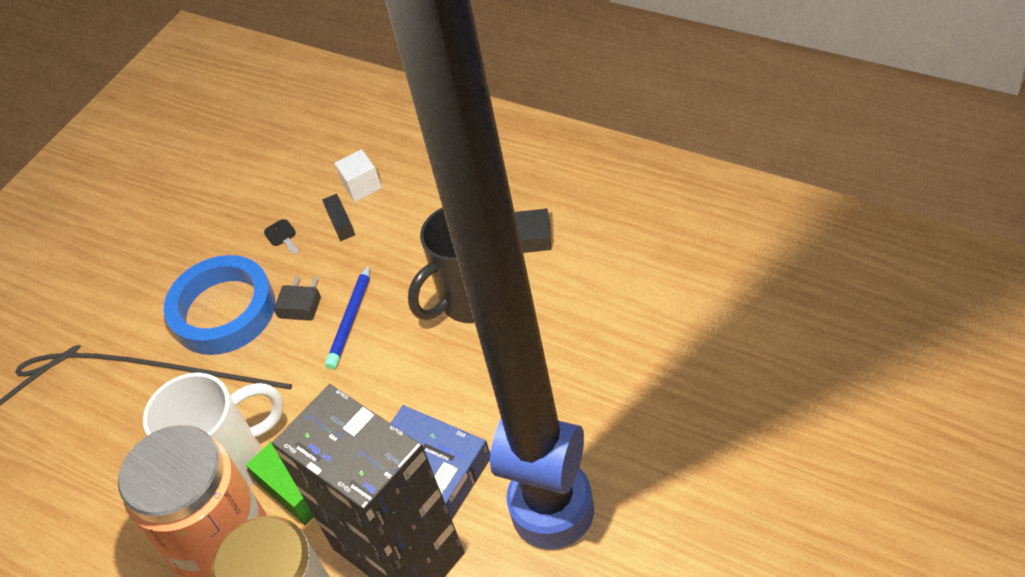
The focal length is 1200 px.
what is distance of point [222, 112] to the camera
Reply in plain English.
The depth is 1.368 meters.

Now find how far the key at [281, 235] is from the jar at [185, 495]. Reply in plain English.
~0.395 meters

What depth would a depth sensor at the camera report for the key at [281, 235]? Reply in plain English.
Depth: 1.231 meters.

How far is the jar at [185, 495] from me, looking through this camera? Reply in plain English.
Approximately 0.896 meters.

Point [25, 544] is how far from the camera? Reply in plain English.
That's 1.050 meters.

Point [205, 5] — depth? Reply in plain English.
Depth: 2.625 meters.

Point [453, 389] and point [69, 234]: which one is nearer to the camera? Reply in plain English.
The closer one is point [453, 389].

